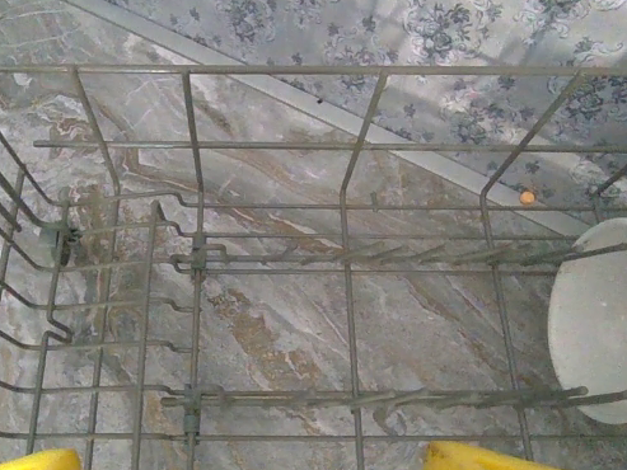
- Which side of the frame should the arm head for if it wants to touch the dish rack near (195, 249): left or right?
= left
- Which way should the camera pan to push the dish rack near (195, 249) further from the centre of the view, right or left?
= right
